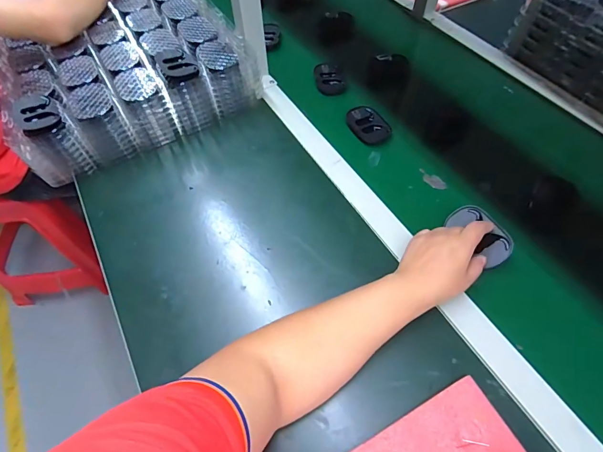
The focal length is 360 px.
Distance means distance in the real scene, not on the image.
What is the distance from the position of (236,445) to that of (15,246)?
1477 mm

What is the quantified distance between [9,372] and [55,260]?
40.5 centimetres

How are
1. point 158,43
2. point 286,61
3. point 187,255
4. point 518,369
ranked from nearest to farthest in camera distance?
point 518,369, point 187,255, point 158,43, point 286,61

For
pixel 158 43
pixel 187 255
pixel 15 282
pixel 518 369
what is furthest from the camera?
pixel 15 282

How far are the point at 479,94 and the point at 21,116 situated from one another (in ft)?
2.533

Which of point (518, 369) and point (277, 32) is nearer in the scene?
point (518, 369)

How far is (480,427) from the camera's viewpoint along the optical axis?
0.363 metres

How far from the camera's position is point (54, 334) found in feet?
4.011

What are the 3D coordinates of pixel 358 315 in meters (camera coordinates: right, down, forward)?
(0.058, 0.092, 0.365)

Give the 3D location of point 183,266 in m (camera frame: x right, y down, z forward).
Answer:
(-0.159, 0.055, 0.480)

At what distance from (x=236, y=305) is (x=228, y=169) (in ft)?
0.759

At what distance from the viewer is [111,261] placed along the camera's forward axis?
49.0 cm

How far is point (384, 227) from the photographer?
49.5cm

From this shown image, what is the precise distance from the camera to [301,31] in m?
0.804

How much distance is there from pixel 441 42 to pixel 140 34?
0.617m

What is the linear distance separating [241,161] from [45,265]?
1.205 m

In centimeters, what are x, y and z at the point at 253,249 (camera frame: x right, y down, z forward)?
(-6.6, 3.2, 48.9)

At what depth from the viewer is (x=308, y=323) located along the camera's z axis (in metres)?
0.363

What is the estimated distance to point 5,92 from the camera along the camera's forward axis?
59.3 cm

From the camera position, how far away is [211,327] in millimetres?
435

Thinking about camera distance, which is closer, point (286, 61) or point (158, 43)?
point (158, 43)

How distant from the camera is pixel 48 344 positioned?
1.212 m

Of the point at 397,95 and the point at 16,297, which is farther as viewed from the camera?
the point at 16,297
